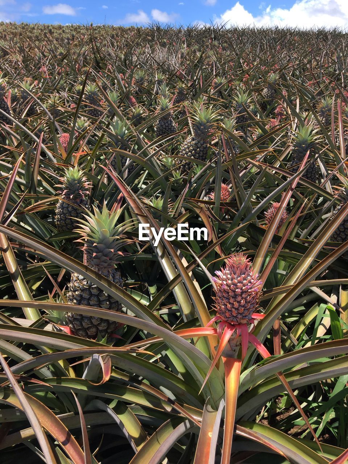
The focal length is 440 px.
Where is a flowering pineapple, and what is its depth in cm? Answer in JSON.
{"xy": [104, 264], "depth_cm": 86.4}
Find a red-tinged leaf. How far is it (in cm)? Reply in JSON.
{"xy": [284, 382], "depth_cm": 71.2}
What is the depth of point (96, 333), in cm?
88.0
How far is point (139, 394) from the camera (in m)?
0.792
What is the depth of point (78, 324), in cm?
85.9
